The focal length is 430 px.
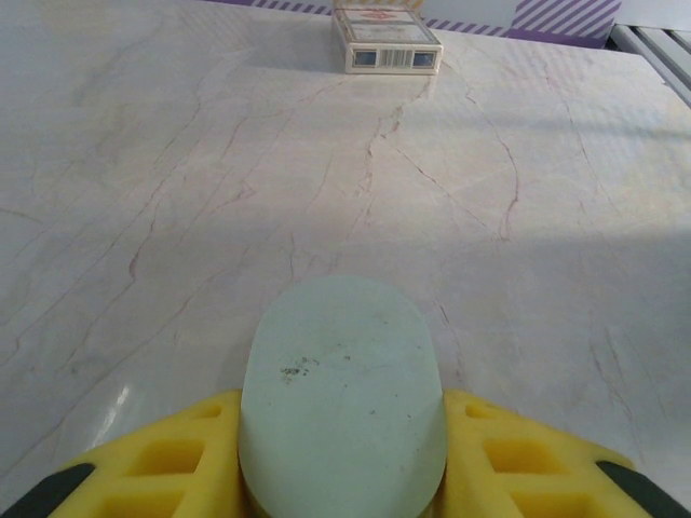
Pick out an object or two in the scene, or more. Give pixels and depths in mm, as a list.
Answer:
- pale green pebble-like charging case (341,378): 83 mm
- small printed box (385,43): 257 mm

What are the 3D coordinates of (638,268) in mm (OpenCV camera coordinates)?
(107, 3, 150)

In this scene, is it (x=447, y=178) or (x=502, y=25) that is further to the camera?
(x=502, y=25)

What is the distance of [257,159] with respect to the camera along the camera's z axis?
18.8 cm

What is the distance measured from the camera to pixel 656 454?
0.102 meters

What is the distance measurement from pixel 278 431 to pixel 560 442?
48mm

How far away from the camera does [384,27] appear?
0.276m

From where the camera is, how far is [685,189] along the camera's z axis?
0.621 feet

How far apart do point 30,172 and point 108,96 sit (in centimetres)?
7.4

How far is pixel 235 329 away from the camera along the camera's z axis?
0.122 m

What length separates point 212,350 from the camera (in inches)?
4.61

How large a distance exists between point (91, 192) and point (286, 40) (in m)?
0.200

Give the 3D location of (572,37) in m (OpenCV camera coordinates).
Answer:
(0.222, -0.213, 0.399)

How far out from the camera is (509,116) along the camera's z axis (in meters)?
0.234

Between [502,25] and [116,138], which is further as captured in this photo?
[502,25]

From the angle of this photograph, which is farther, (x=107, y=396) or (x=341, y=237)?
(x=341, y=237)

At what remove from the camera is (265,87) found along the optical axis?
243 millimetres

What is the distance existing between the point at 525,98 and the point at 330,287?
21.5 centimetres
